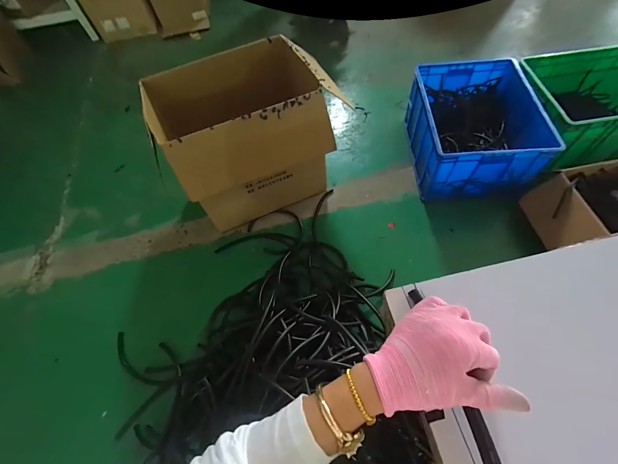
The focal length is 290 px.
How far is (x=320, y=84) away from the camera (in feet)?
2.869

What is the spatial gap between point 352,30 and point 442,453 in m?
2.135

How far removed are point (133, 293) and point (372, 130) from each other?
1.248 m

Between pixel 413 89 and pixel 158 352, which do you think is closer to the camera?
pixel 158 352

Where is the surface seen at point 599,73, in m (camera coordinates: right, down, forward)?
(1.231, -0.672, 1.245)

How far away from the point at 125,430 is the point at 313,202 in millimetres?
983

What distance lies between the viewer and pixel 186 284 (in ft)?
3.747

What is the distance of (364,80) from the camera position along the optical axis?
161.0 centimetres

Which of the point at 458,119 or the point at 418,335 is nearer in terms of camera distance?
the point at 418,335

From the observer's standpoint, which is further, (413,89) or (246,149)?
(413,89)

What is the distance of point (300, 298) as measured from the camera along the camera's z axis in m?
0.969

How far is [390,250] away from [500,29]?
168.3 centimetres

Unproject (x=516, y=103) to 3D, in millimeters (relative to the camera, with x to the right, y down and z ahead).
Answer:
(823, -509, 1163)

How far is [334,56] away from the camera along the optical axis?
166.9cm

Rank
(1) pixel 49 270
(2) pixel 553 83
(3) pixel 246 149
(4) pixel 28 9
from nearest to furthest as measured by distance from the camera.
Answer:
(3) pixel 246 149 < (1) pixel 49 270 < (2) pixel 553 83 < (4) pixel 28 9

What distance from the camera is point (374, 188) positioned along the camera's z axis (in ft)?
3.968

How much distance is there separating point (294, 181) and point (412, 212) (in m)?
0.481

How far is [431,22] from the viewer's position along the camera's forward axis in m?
2.083

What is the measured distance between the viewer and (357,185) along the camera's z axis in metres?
1.217

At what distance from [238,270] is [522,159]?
42.87 inches

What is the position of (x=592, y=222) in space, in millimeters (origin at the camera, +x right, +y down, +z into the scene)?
(884, -29, 915)

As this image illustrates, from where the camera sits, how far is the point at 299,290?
989mm

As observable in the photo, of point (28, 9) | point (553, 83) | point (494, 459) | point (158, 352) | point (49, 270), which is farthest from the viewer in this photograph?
point (28, 9)
